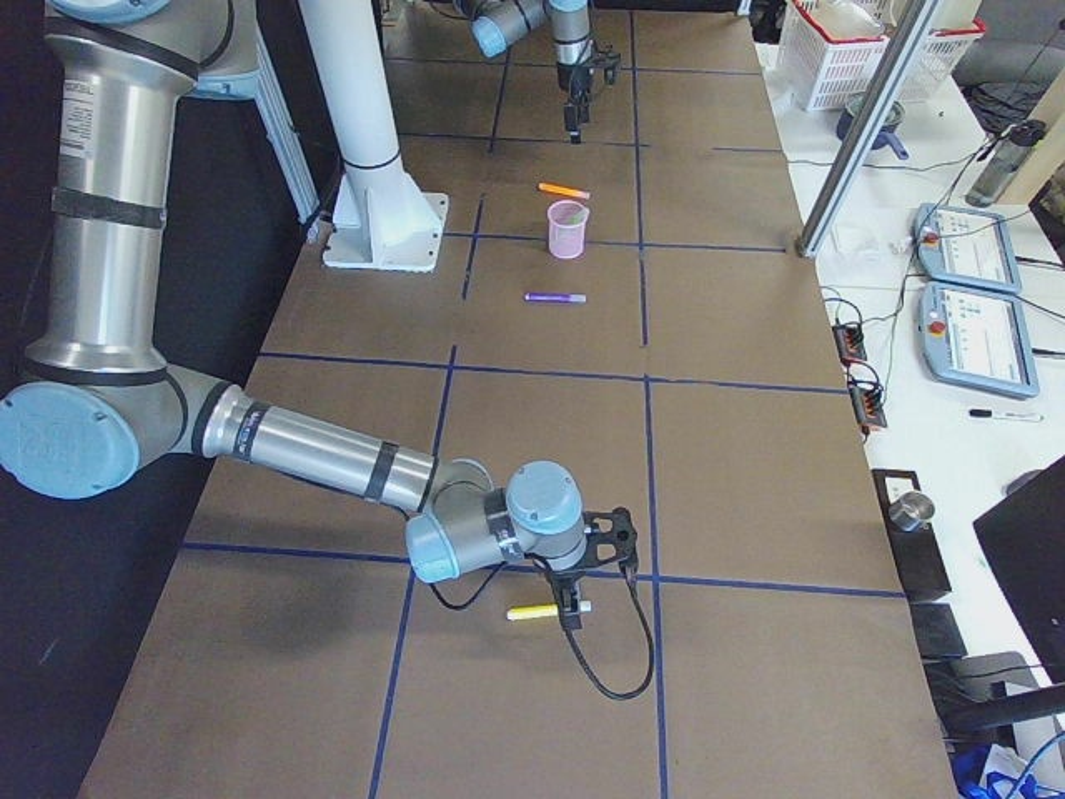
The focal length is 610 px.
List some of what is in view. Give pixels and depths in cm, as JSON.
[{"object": "orange highlighter pen", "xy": [578, 193], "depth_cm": 157.1}, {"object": "aluminium frame post", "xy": [907, 27], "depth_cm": 102.8}, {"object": "black monitor", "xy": [1022, 536], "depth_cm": 91.0}, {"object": "small steel cup", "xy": [911, 510], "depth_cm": 108.0}, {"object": "black box under cup", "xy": [917, 555], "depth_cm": 106.7}, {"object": "blue pot with handle", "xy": [889, 135], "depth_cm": 177.0}]
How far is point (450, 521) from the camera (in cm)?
65.8
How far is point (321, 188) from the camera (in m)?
1.413
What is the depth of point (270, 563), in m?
1.023
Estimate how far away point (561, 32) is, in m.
1.233
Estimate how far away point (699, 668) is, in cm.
93.1
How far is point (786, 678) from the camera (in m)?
0.920
